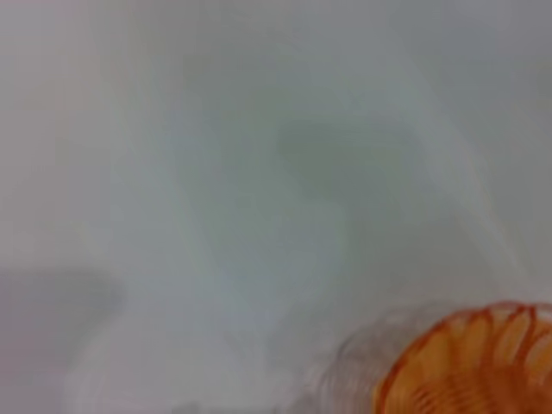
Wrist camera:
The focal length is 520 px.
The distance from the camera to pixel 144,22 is 35.4 cm.
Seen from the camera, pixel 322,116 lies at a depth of 37.3 cm.
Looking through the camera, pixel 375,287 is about 33.3 cm away.
